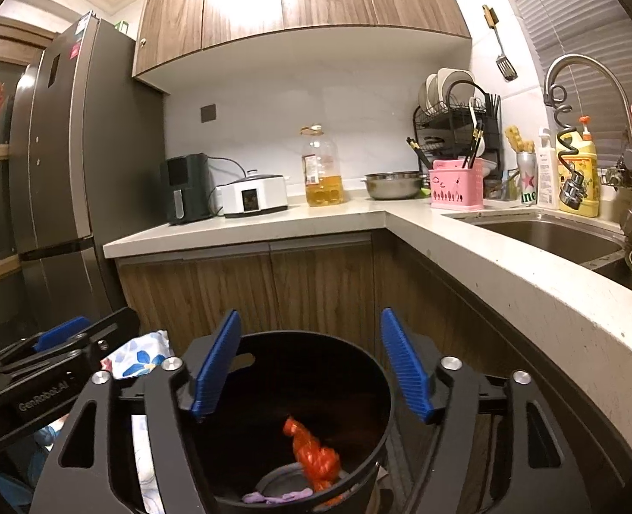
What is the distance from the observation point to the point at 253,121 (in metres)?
1.146

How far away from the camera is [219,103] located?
1.116m

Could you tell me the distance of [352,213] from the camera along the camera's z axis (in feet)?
2.292

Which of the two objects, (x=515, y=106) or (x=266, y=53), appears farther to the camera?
(x=266, y=53)

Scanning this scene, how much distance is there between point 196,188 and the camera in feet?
3.382

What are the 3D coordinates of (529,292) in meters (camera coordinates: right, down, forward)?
(0.177, 0.031, 0.163)

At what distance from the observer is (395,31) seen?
0.738 m

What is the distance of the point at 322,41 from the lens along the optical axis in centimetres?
84.0

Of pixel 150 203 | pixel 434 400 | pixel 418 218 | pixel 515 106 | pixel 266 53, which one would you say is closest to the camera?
pixel 434 400

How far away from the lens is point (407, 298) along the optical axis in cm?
63.8

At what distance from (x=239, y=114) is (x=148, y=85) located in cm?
53.2

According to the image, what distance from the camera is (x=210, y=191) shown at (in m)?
1.131

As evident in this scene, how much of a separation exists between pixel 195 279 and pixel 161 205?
25.22 inches

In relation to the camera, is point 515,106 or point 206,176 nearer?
point 515,106

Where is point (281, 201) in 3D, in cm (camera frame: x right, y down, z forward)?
(-13.4, -21.4, 100.1)

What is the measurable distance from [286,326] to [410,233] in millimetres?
502

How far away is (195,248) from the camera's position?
2.437ft

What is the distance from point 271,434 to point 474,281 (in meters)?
0.344

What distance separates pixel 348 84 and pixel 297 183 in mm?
572

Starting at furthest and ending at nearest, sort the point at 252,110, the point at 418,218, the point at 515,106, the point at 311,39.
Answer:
the point at 252,110 > the point at 311,39 > the point at 515,106 > the point at 418,218

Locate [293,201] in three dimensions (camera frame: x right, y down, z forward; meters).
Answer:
(-0.108, -0.263, 1.222)

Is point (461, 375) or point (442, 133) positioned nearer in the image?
point (461, 375)

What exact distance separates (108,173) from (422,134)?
4.675ft
